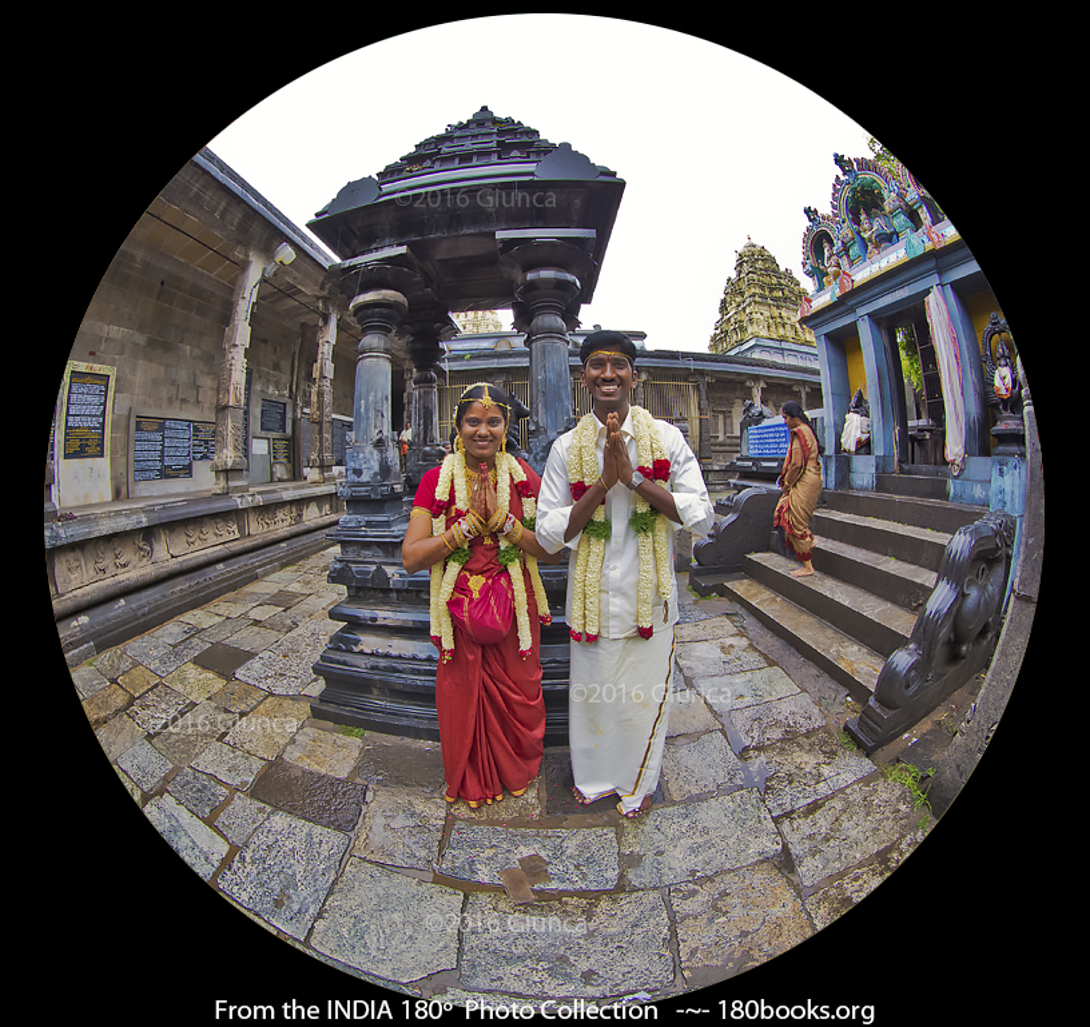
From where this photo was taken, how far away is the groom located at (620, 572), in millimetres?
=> 1616 mm or so.
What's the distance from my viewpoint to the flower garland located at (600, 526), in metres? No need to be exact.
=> Around 1.60 m.
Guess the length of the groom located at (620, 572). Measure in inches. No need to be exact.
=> I'd guess 68 in.
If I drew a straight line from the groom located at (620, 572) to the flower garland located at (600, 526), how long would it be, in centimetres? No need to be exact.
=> Straight line: 18 cm.
